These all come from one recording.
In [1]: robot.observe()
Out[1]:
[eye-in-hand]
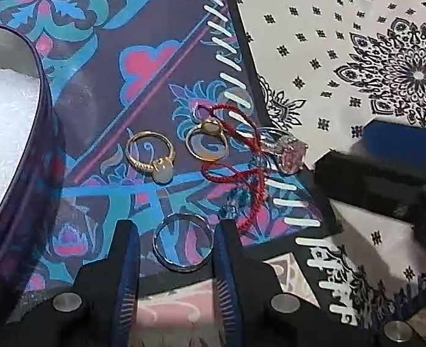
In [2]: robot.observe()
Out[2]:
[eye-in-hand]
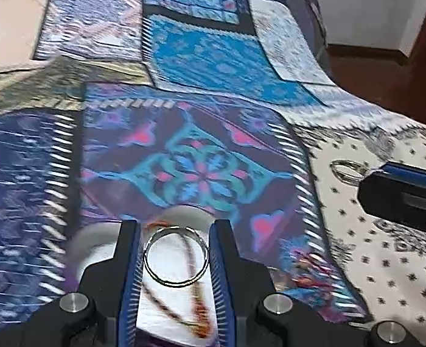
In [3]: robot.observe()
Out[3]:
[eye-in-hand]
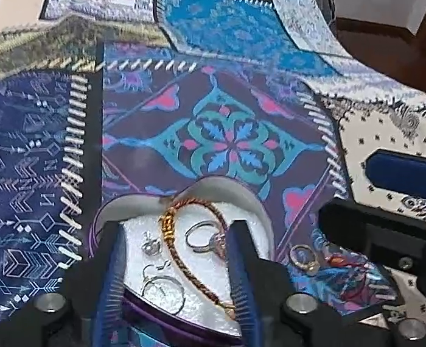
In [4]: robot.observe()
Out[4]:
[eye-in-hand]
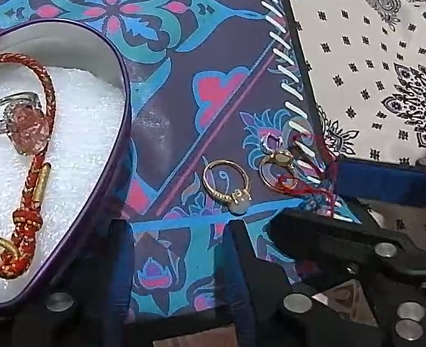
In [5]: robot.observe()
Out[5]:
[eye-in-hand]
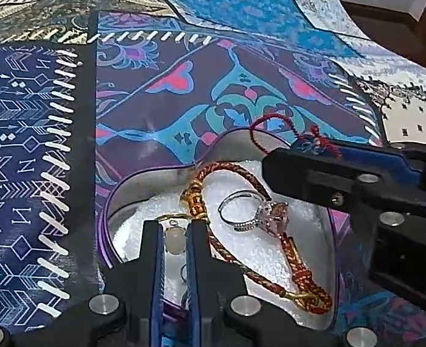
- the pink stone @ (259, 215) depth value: 16 cm
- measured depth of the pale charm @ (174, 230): 15 cm
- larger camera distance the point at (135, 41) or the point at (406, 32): The point at (406, 32)
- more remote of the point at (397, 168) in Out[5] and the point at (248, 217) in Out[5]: The point at (248, 217) in Out[5]
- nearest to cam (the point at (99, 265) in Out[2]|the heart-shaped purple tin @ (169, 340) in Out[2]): The point at (99, 265) in Out[2]
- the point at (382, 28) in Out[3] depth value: 195 cm
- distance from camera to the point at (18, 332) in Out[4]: 6 cm
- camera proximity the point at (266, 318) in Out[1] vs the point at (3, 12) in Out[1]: The point at (266, 318) in Out[1]
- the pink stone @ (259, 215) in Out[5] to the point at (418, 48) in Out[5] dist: 217 cm
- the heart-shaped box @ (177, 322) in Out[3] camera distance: 16 cm
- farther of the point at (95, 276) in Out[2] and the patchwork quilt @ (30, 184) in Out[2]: The patchwork quilt @ (30, 184) in Out[2]
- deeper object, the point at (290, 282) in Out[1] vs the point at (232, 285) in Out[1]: The point at (290, 282) in Out[1]
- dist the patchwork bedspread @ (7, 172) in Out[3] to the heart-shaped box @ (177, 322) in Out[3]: 14 cm
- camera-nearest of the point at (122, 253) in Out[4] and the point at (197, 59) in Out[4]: The point at (122, 253) in Out[4]
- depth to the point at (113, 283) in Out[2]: 9 cm
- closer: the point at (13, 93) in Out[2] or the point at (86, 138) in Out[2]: The point at (86, 138) in Out[2]
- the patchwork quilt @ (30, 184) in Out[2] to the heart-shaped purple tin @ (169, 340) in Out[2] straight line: 16 cm
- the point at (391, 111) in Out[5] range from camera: 27 cm
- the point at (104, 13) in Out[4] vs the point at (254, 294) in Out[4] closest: The point at (254, 294) in Out[4]
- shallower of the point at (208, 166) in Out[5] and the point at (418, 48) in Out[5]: The point at (208, 166) in Out[5]
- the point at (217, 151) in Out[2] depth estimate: 31 cm
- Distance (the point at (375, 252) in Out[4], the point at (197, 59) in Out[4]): 12 cm
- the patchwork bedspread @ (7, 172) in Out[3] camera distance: 21 cm
